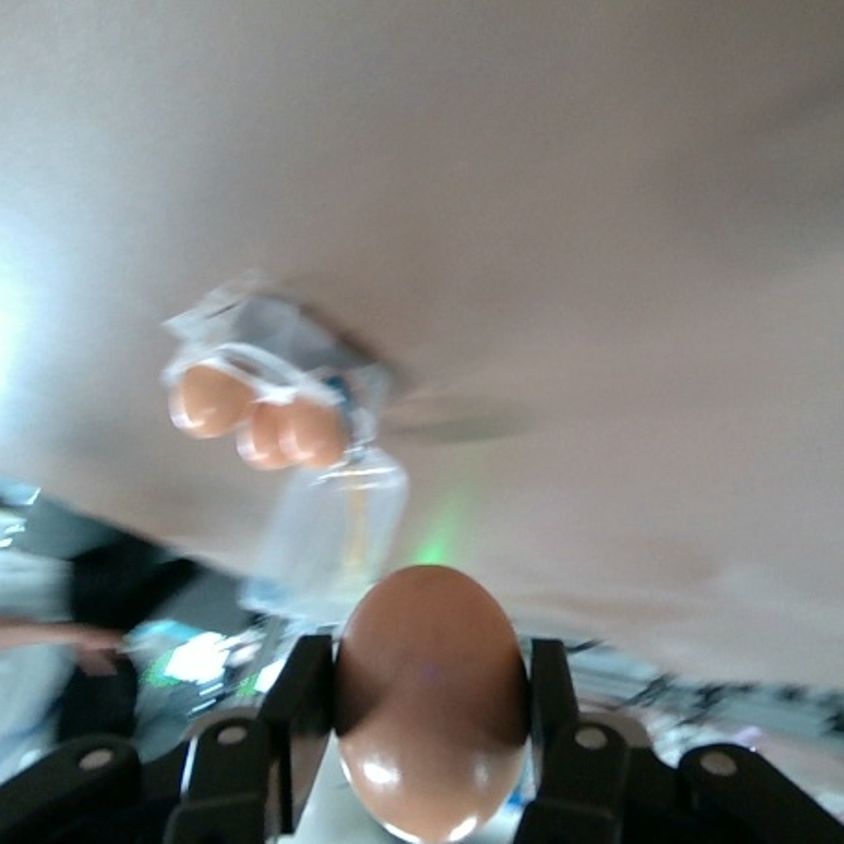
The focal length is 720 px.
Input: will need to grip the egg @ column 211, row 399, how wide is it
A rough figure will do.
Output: Probably around 4 centimeters.
